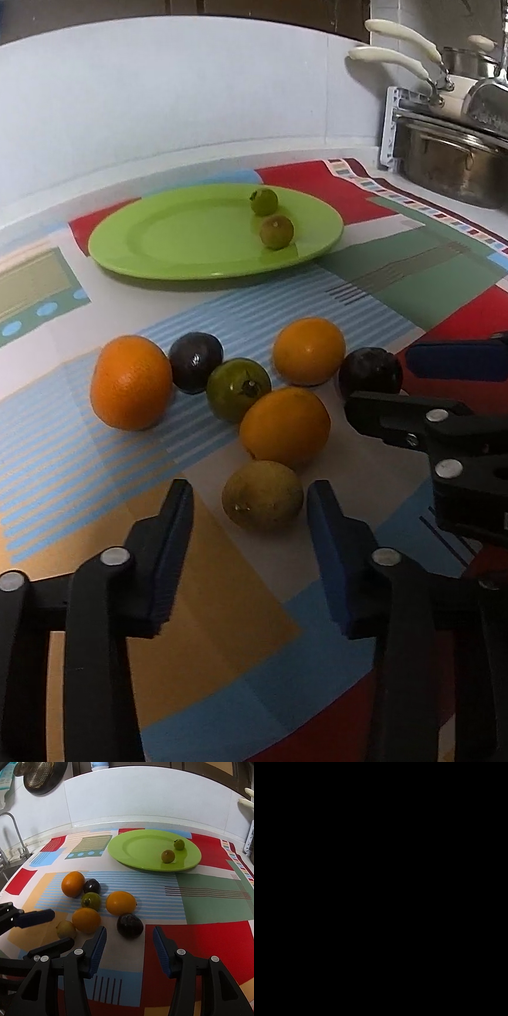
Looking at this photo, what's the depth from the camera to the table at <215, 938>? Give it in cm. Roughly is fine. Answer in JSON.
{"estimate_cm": 12}
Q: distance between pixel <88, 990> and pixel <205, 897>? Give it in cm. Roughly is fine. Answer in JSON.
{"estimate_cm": 21}
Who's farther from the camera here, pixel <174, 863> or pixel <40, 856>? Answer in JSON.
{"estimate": "pixel <40, 856>"}
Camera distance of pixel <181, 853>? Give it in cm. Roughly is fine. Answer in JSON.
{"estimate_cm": 25}
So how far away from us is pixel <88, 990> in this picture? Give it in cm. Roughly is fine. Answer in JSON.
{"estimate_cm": 9}
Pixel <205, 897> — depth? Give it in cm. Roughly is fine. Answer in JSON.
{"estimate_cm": 17}
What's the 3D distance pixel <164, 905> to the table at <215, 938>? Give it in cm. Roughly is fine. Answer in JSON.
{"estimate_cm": 9}
